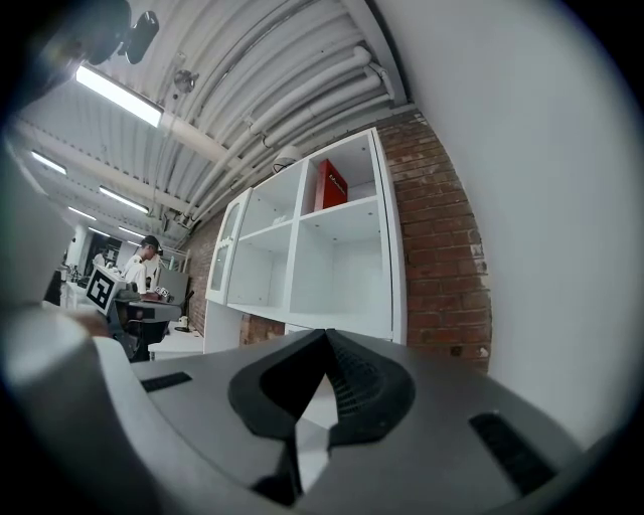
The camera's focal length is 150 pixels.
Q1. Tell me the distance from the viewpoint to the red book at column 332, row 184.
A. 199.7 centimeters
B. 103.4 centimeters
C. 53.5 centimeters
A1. C. 53.5 centimeters

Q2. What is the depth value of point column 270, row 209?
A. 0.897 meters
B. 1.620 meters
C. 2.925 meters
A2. A. 0.897 meters

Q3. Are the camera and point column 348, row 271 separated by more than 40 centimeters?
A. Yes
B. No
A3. A. Yes

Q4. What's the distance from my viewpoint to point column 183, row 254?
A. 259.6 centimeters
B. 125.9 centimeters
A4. A. 259.6 centimeters

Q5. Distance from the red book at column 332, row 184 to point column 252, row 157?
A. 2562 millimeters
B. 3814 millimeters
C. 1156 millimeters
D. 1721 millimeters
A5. C. 1156 millimeters

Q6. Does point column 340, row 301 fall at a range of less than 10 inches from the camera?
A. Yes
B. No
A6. B. No

